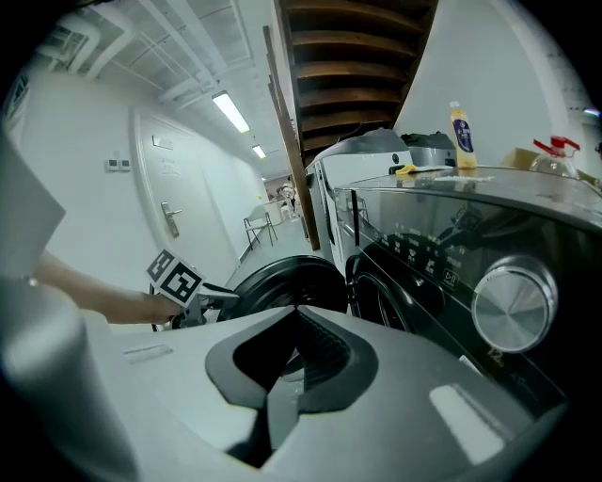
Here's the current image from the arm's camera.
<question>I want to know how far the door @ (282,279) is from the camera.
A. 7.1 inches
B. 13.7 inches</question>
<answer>B</answer>
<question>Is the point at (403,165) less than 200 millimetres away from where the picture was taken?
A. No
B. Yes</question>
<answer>A</answer>
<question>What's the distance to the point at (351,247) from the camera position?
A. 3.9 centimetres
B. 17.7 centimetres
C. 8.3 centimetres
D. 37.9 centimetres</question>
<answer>D</answer>
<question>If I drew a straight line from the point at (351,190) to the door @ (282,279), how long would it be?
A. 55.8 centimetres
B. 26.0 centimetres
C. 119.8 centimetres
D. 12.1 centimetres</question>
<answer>B</answer>
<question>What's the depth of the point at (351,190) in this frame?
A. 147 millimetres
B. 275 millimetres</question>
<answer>B</answer>
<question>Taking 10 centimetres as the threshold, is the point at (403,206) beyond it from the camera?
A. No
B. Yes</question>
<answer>B</answer>
